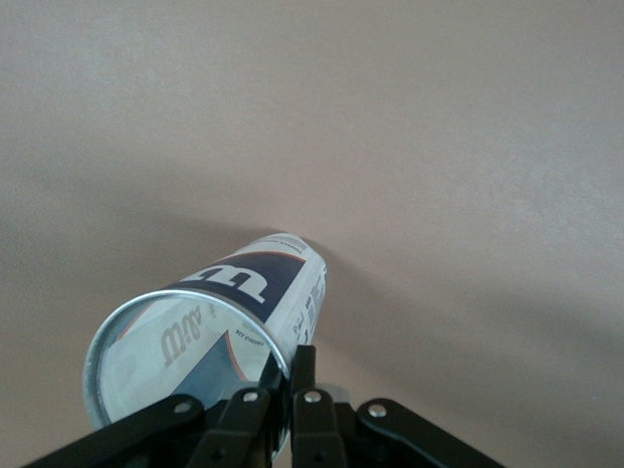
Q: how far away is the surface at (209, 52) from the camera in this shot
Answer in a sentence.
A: In this image, the depth of the surface at (209, 52) is roughly 32.1 centimeters.
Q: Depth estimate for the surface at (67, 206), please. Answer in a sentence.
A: The surface at (67, 206) lies at roughly 34.7 centimeters from the camera.
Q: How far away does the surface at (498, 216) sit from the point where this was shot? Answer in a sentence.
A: The surface at (498, 216) appears at a camera distance of 32.1 centimeters.
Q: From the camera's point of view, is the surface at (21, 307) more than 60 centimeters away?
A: No
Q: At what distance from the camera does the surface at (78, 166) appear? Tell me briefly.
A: The surface at (78, 166) is at a depth of 34.2 centimeters.
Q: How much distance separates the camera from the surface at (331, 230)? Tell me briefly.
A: The surface at (331, 230) sits 33.3 centimeters from the camera.
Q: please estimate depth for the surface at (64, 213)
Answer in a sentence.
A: The distance between the camera and the surface at (64, 213) comes out to 34.8 centimeters.
